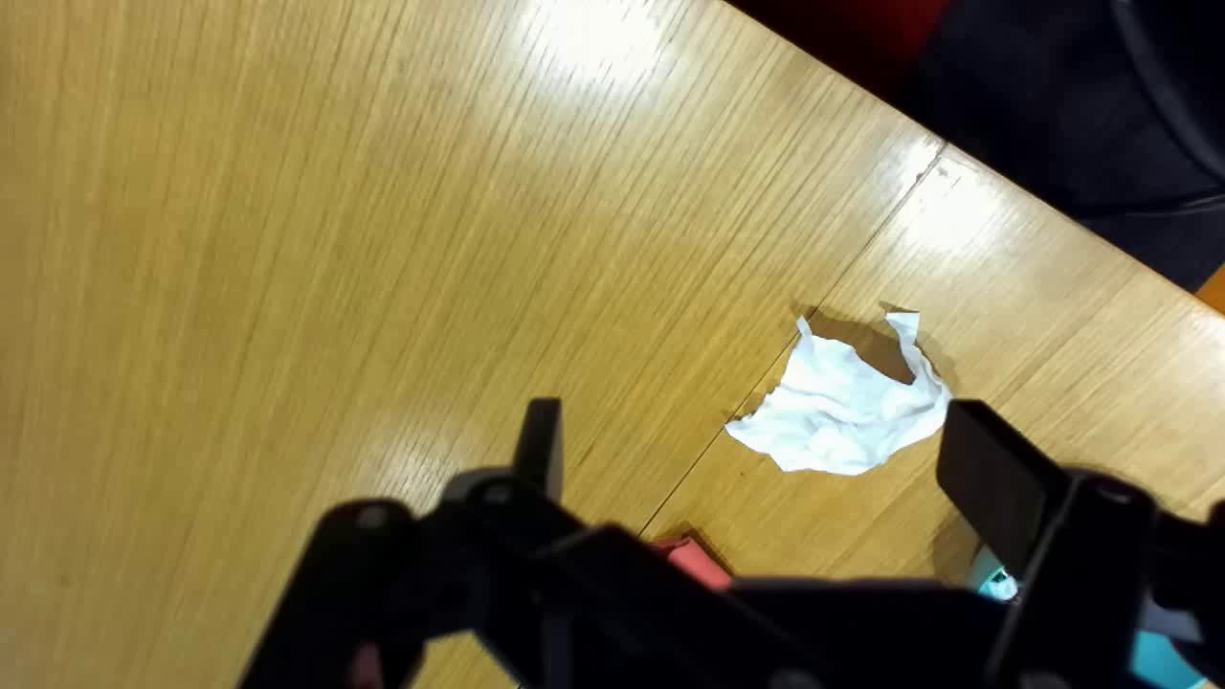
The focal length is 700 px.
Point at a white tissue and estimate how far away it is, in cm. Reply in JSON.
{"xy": [839, 414], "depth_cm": 53.7}
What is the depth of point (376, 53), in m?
0.492
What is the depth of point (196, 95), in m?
0.533
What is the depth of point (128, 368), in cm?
67.2
